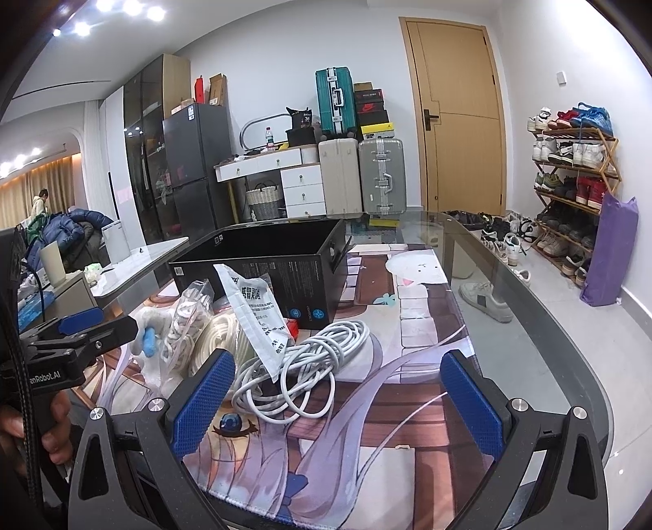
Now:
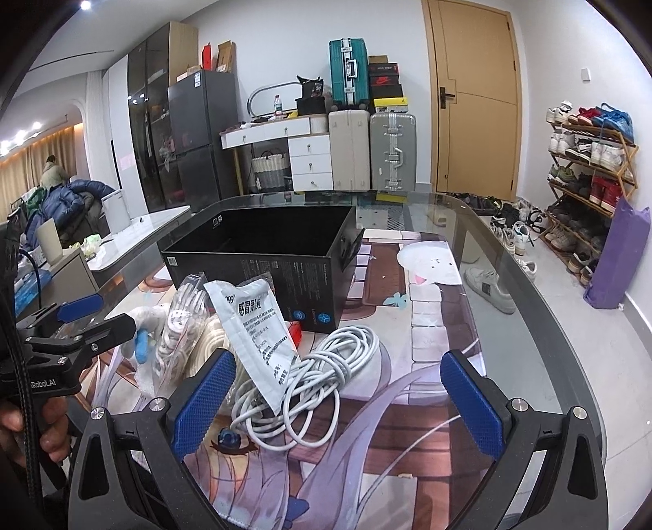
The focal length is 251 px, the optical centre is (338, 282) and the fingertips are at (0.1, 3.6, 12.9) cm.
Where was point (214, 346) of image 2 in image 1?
[218, 339]
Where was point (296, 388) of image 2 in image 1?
[293, 363]
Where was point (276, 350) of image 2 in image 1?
[274, 330]
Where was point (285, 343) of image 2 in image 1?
[283, 330]
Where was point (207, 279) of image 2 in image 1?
[211, 284]
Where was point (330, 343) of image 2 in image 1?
[325, 334]
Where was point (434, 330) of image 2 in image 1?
[421, 321]
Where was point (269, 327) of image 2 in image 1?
[268, 317]
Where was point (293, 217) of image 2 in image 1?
[287, 229]
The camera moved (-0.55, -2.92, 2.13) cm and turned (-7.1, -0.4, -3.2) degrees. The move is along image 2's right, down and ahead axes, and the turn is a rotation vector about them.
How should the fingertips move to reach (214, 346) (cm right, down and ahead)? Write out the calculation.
Match in image 1: (218, 339)
Lens distortion: noticeable, but triangulation still works here
With the camera's turn undone = (218, 339) rotated by (7.1, 0.4, 3.2) degrees = (220, 300)
Disparity in y = 300 − 346 = -46 px
Pixels from centre = 300 − 282 = 18 px
Depth = (focal length × move down − pixels from centre × move ahead) ÷ disparity = (251 × (-2.92) − 18 × 2.13) ÷ (-46) = (-732.92 − 38.34) ÷ (-46) = -771.26 ÷ (-46) = 16.8 cm
Right of the camera ≈ -9.3 cm
Down from the camera ≈ 4.8 cm
From the fingertips = (right, down, depth) − fingertips = (-9.3, 4.8, 16.8) − (0.1, 3.6, 12.9) = (-9.4, 1.2, 3.9) cm
Between the fingers? no
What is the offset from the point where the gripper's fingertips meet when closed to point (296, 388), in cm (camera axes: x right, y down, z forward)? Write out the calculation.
Match in image 1: (293, 363)
Lens distortion: small
With the camera's turn undone = (293, 363) rotated by (7.1, 0.4, 3.2) degrees = (293, 327)
Disparity in y = 327 − 388 = -61 px
Pixels from centre = 327 − 282 = 45 px
Depth = (focal length × move down − pixels from centre × move ahead) ÷ disparity = (251 × (-2.92) − 45 × 2.13) ÷ (-61) = (-732.92 − 95.85) ÷ (-61) = -828.77 ÷ (-61) = 13.6 cm
Right of the camera ≈ -2.4 cm
Down from the camera ≈ 6.2 cm
From the fingertips = (right, down, depth) − fingertips = (-2.4, 6.2, 13.6) − (0.1, 3.6, 12.9) = (-2.5, 2.6, 0.7) cm
Between the fingers? no
